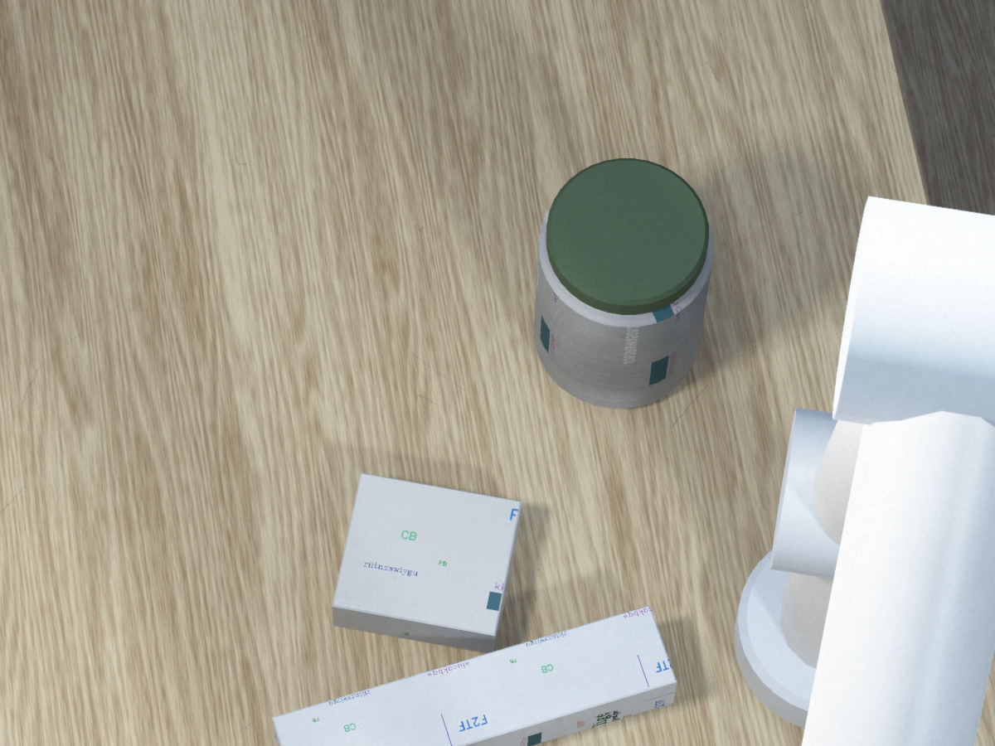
Prompt: Please determine how far apart the spot at column 41, row 235 and the jar near column 622, row 283 are. Roughly is fine.
Response: 0.3 meters.

Prompt: Order the spot at column 41, row 235 and the spot at column 817, row 415 by distance to the camera: which is closest?
Response: The spot at column 817, row 415.

Prompt: How far is the box near column 426, row 563 located from the spot at column 818, row 651? Roughly is fine.
Response: 0.2 meters.

Prompt: How far apart are the spot at column 817, row 329 and the spot at column 831, row 570 in real space, point to point? Roughly is fine.
Response: 0.3 meters.

Prompt: What's the distance to the box near column 426, row 563 from the camera position? Roughly is fine.
Response: 1.9 meters.

Prompt: Estimate how far from the lens the jar near column 622, row 283 is. Roughly is fine.
Response: 1.9 meters.

Prompt: is the spot at column 831, row 570 behind the spot at column 817, row 329 depth-wise
Response: Nope.

Prompt: Could you estimate how far the spot at column 468, row 679 is from the camera? Roughly is fine.
Response: 1.9 meters.

